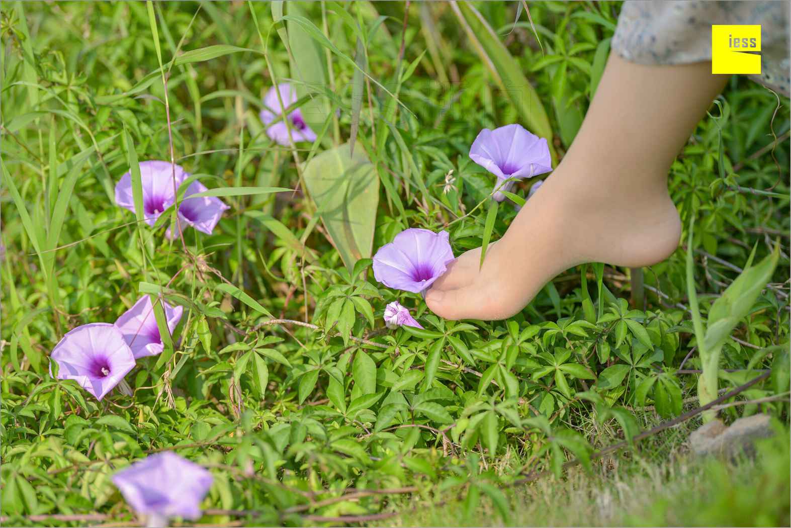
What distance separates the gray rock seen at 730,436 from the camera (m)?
0.814
